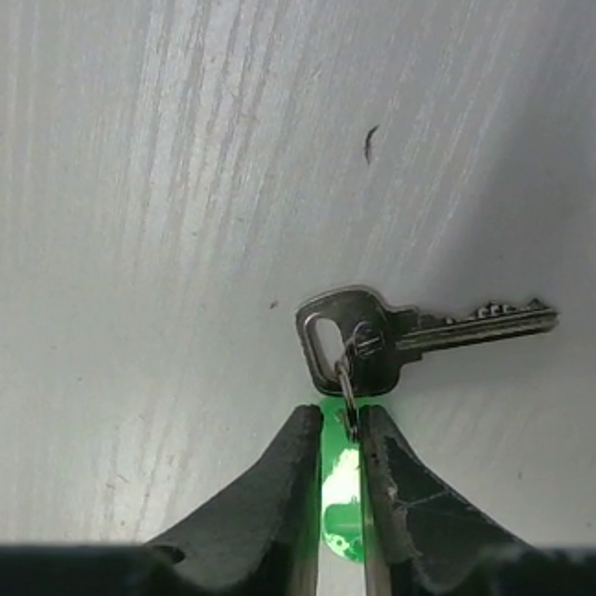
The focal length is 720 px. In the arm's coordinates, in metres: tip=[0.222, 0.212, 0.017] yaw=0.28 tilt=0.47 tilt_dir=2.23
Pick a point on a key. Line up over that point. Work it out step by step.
Key: pixel (389, 339)
Where the gripper would land: (345, 403)
Error right in the picture ≈ 0.009 m
Error up in the picture ≈ 0.016 m
Picture right, in the arm's axes = (cos(yaw), sin(yaw)) = (cos(0.28), sin(0.28)) = (0.961, 0.276)
Picture up, in the arm's axes = (-sin(yaw), cos(yaw)) = (-0.276, 0.961)
Move = error right × picture right + error up × picture up = 0.009 × (0.961, 0.276) + 0.016 × (-0.276, 0.961) = (0.004, 0.018) m
New position = tip + move = (0.222, 0.212) + (0.004, 0.018) = (0.226, 0.230) m
Length of the move = √(0.004² + 0.018²) = 0.018 m
Lined up already (within 0.02 m)? 0.018 < 0.02, so yes
